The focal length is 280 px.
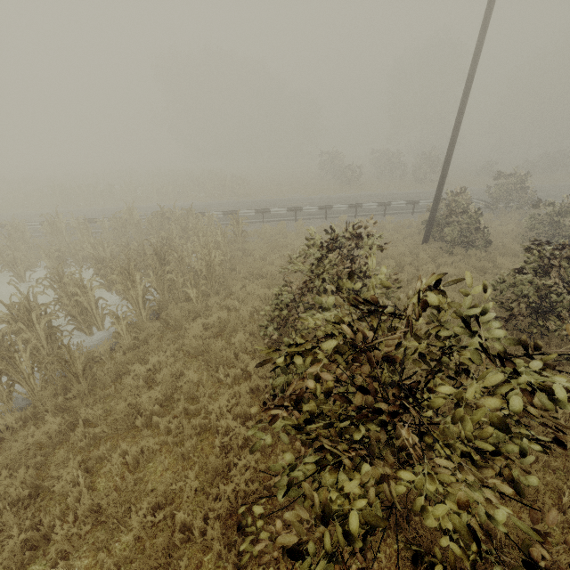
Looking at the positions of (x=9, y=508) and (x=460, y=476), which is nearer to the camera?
(x=460, y=476)

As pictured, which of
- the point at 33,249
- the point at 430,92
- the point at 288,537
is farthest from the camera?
the point at 430,92

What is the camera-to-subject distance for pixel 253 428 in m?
3.14

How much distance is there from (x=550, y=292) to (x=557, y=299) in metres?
0.68

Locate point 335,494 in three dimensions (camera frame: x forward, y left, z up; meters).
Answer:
(2.15, -0.38, -1.58)

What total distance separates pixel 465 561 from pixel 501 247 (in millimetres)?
13704

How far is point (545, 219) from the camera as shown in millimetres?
12414

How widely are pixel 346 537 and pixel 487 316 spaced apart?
2.16 metres

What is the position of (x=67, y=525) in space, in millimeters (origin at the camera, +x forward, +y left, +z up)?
(3824, 2922, -3221)

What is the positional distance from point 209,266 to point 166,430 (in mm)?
5371

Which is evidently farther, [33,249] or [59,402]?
[33,249]

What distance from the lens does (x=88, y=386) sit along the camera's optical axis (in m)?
6.17

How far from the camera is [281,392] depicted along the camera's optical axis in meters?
4.95

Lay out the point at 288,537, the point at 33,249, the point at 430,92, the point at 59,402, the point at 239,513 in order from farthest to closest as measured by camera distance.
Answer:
the point at 430,92
the point at 33,249
the point at 59,402
the point at 239,513
the point at 288,537

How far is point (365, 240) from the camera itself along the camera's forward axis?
6.31 m

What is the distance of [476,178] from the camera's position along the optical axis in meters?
32.4

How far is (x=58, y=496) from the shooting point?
444 cm

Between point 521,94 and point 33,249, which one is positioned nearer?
point 33,249

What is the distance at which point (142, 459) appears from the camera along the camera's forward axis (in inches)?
188
